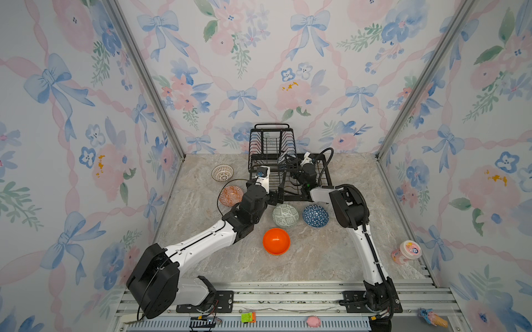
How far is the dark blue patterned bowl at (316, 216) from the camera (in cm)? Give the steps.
Endpoints: (302, 216), (329, 216)
Physical size ~ 12.0 cm
Size in the image = 329 - 302 = 27 px
Focal length ~ 210 px
Distance from the camera = focal length * physical size / size in the image = 210 * 12.0 / 27 = 93.3 cm
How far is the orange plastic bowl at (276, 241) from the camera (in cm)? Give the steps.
Endpoints: (264, 235), (288, 247)
Physical size ~ 11.2 cm
Size in the image = sqrt((288 - 264)**2 + (247 - 235)**2) = 27 px
Distance from the camera = focal length * physical size / size in the image = 210 * 11.2 / 27 = 87.1 cm
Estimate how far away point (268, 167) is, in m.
0.69
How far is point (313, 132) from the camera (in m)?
1.14
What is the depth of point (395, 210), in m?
1.02
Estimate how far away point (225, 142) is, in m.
1.19
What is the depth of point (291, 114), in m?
1.06
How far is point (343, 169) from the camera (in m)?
1.16
